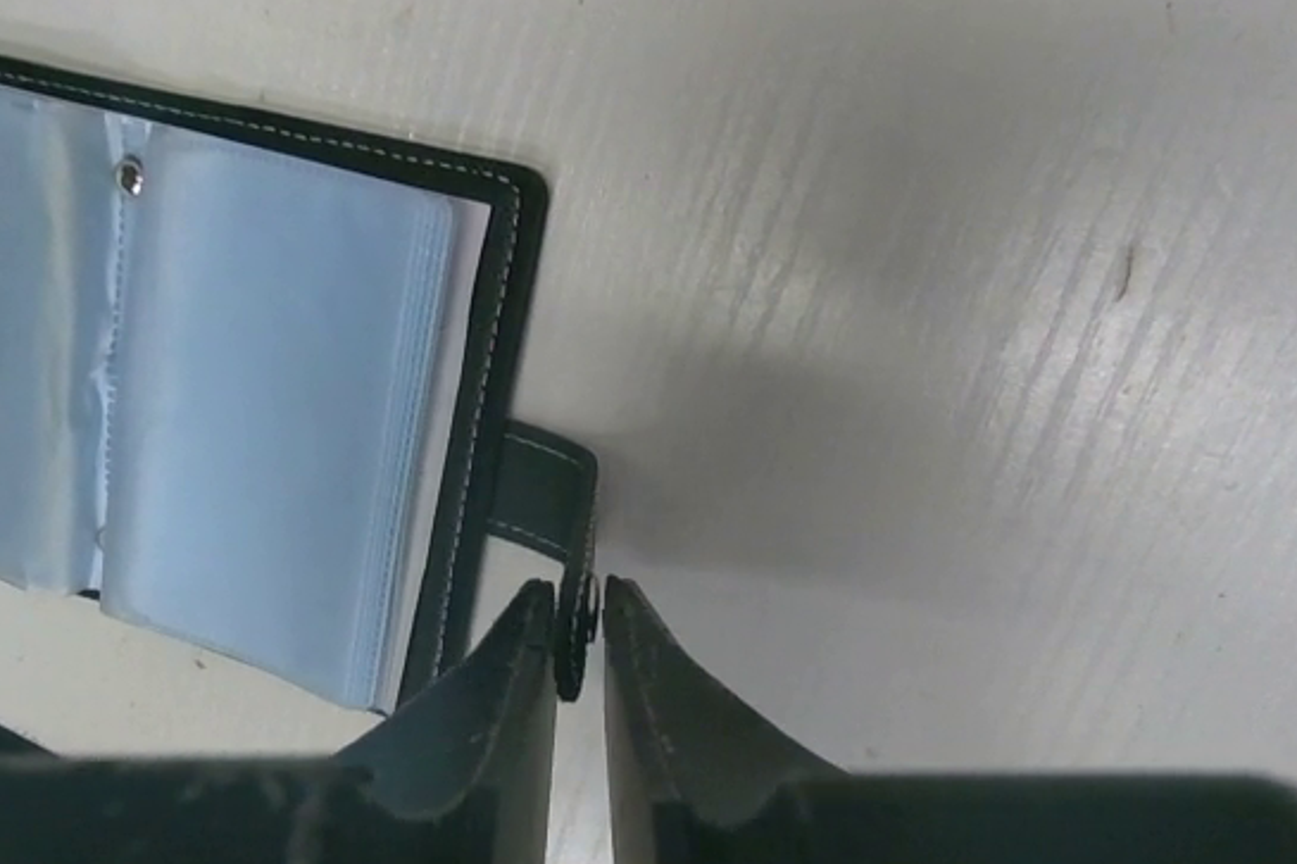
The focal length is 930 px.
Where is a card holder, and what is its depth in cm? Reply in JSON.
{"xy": [174, 355], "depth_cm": 16.5}
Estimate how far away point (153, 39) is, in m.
0.161
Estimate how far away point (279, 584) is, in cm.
17.0
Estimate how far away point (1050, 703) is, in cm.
14.3
